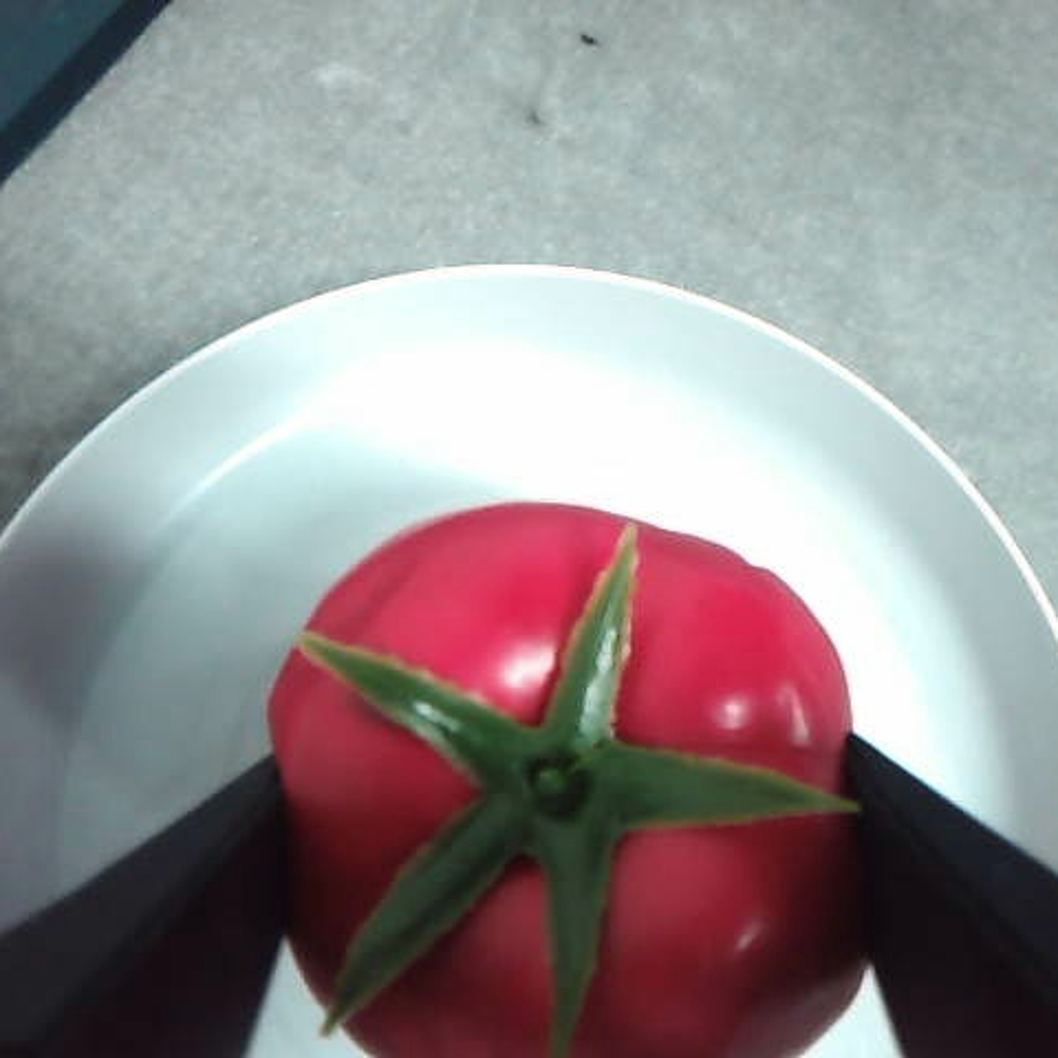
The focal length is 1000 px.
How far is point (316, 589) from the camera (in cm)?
17.5
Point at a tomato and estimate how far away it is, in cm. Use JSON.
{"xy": [560, 893], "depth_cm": 8.8}
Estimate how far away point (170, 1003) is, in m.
0.087
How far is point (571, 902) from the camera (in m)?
0.087
